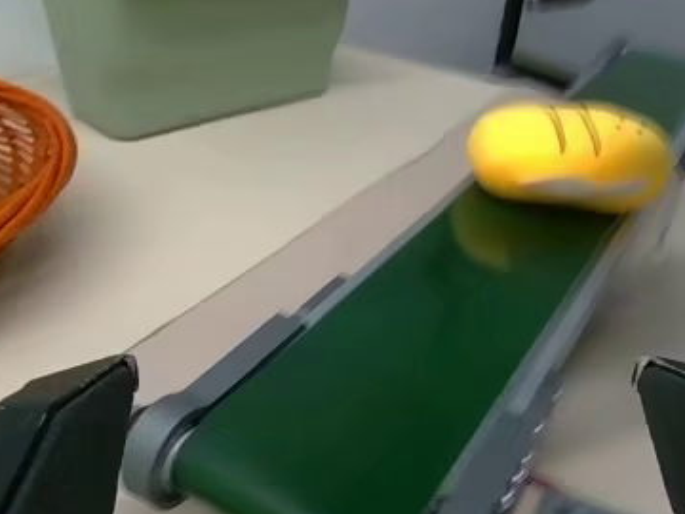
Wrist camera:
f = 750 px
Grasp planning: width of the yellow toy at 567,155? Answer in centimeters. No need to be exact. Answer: A grasp on the yellow toy at 567,155 requires a jaw opening of about 5 cm.
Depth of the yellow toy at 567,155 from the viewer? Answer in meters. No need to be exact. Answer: The camera is separated from the yellow toy at 567,155 by 0.35 m.
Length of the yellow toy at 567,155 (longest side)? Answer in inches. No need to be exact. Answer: The estimate for the length of the yellow toy at 567,155 is 4 in.
